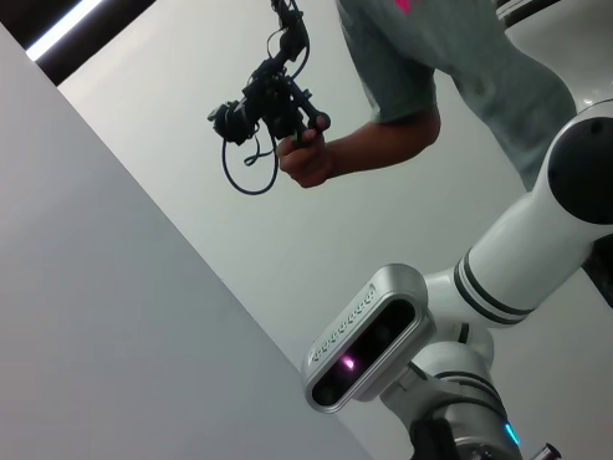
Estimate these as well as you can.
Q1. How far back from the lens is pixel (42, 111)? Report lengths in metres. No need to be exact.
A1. 0.9 metres.

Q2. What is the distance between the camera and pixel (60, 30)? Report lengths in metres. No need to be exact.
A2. 4.0 metres.

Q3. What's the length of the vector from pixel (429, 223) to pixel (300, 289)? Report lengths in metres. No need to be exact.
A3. 0.5 metres.

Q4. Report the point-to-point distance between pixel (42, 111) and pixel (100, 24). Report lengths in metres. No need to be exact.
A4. 3.4 metres.

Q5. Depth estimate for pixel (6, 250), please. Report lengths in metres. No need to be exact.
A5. 0.8 metres.

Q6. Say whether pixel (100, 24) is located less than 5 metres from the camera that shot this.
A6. Yes.

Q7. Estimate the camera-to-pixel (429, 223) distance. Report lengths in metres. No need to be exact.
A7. 2.6 metres.

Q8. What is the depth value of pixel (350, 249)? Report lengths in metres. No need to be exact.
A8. 2.6 metres.

